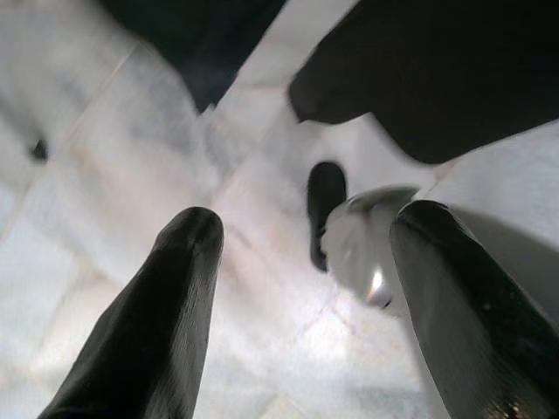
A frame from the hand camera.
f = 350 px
Which one is deeper in the image, the spot at pixel (63, 222) or the spot at pixel (435, 371)? Format: JSON
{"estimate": "spot at pixel (63, 222)"}
how far is it the spot at pixel (519, 152) to the spot at pixel (47, 138)
In mm, please. Roughly is fine. Format: JSON
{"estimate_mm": 773}
The spot at pixel (519, 152) is how far from the camera? In mm, please. Roughly is fine. Format: JSON
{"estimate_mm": 577}
In this picture, how far from the camera is the spot at pixel (47, 138)? In mm, please. Roughly is fine. Format: JSON
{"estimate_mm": 556}
Camera distance of the spot at pixel (345, 380)? In mm, please. Roughly is fine. Format: JSON
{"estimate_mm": 614}
What's the as-the-crow-flies distance from the spot at pixel (345, 380) to the spot at pixel (87, 257)? In mm, please. Roughly is fine. Format: JSON
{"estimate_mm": 492}
Where along the depth axis is the spot at pixel (274, 372), counting from the camera? In mm, please. Roughly is fine. Format: JSON
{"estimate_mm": 612}
Is the spot at pixel (87, 257) at less than 300 millimeters from the camera? Format: JSON
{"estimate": false}
